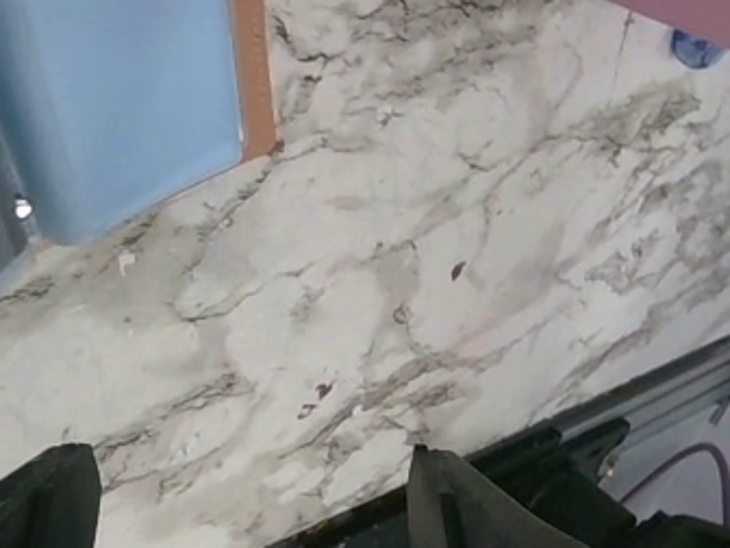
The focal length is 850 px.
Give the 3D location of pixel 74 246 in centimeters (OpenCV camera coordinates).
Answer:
(-7.6, -0.7, 21.9)

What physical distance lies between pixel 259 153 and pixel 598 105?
7.50 inches

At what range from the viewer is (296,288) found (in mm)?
310

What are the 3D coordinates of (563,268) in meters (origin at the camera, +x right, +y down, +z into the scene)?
(0.102, -0.002, 0.452)

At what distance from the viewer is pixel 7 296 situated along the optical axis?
0.740 ft

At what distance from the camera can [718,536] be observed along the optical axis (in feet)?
1.666

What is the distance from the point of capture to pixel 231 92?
23.1 cm

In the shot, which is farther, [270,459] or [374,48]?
[270,459]

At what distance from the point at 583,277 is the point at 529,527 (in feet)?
1.253

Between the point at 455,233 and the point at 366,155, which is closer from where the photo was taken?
the point at 366,155

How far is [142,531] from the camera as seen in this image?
323 millimetres

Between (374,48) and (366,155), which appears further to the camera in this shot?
(366,155)

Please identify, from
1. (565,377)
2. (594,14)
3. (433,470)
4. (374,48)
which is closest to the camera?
(433,470)

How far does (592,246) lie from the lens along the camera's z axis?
1.509ft

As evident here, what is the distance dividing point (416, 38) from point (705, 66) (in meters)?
0.175

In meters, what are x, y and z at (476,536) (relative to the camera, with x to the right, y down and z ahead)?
(0.013, 0.032, 0.102)

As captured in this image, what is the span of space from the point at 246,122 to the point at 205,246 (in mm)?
45

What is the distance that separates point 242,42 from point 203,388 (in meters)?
0.128

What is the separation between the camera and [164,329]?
10.78 inches

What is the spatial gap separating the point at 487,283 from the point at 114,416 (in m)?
0.194

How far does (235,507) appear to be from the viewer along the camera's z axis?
0.359 m

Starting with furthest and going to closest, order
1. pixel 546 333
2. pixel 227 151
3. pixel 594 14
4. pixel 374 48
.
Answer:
pixel 546 333 → pixel 594 14 → pixel 374 48 → pixel 227 151

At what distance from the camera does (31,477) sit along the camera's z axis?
0.118m
